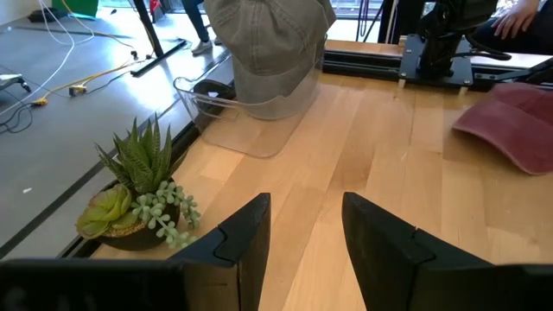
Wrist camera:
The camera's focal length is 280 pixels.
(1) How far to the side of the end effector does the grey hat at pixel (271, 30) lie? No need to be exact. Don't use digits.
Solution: Left: two centimetres
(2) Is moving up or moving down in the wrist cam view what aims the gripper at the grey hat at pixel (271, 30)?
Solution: Up
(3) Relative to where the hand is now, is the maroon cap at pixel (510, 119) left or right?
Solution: Right
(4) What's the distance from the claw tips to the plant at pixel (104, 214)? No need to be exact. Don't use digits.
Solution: Twenty-six centimetres
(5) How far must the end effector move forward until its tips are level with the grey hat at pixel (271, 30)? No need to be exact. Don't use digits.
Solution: Thirty-eight centimetres
